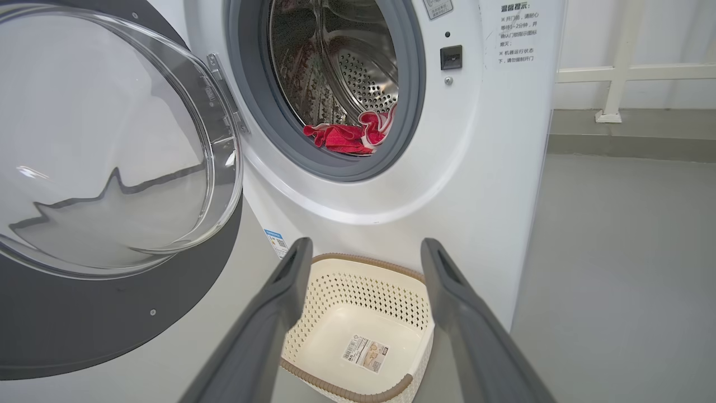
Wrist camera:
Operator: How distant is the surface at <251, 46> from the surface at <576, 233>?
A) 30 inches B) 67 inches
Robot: A) 30 inches
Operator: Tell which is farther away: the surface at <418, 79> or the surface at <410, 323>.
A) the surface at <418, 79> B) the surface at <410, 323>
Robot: B) the surface at <410, 323>
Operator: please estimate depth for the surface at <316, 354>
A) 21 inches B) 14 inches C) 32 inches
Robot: A) 21 inches
